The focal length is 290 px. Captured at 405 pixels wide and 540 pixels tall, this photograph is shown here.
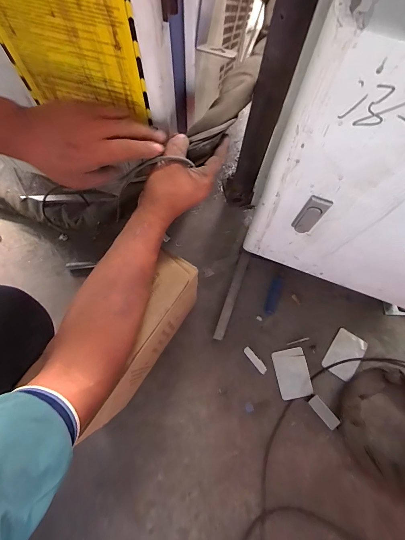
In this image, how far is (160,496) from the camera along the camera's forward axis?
0.584 metres

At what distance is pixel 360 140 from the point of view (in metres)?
0.270

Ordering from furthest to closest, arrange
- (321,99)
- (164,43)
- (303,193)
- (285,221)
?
(285,221), (303,193), (164,43), (321,99)

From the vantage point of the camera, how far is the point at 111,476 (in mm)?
599

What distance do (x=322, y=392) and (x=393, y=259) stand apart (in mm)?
329

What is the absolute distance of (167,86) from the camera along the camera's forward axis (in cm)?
36.0

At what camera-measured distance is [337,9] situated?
0.195 m

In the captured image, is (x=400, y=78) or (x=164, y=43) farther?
(x=164, y=43)

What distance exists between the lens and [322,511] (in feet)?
1.820

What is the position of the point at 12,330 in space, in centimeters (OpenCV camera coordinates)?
(-23.7, 7.6, 36.5)

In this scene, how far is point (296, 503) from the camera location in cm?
57.2

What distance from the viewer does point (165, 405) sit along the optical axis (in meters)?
0.639

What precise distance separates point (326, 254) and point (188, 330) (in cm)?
33.8

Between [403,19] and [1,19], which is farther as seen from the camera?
[1,19]

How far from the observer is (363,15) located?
0.192m

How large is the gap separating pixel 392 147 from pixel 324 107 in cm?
7.3

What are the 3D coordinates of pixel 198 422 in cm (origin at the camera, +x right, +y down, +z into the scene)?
(-0.8, 32.4, 61.9)

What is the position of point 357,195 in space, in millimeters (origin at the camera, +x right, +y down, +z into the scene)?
(180, -86, 338)

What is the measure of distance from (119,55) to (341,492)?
0.797 m

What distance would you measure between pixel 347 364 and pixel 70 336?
583 mm

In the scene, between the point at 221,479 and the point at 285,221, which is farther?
the point at 221,479

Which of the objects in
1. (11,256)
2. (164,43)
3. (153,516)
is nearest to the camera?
(164,43)

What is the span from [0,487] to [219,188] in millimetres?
694
